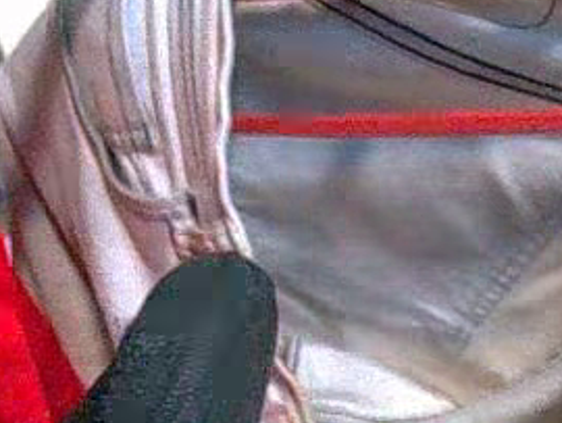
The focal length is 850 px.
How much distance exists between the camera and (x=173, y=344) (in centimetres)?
7.8

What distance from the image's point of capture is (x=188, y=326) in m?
0.081

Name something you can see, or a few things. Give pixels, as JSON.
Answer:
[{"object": "red hanger", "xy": [513, 119]}]

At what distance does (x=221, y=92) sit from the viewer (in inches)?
9.90

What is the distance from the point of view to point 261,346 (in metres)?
0.088
